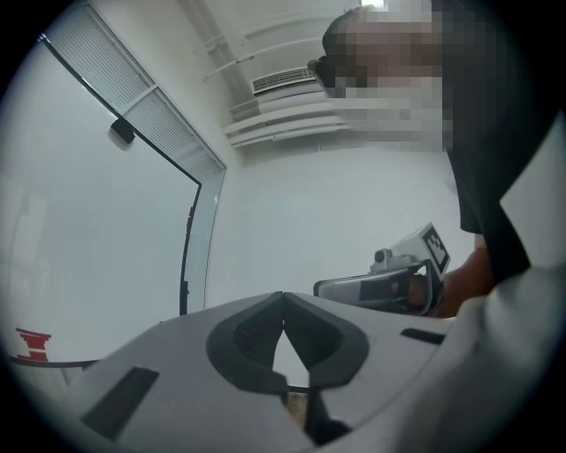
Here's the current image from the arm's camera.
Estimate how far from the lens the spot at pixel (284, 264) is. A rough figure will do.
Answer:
1.3 meters
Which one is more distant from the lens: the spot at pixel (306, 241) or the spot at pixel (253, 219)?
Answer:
the spot at pixel (253, 219)
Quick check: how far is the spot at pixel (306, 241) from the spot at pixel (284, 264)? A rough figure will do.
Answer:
0.3 meters
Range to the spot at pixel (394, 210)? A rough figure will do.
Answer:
1.2 meters
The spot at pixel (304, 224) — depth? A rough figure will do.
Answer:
1.4 meters
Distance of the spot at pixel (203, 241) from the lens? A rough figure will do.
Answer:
1.2 meters
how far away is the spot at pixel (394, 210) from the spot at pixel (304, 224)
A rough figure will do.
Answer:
1.0 meters
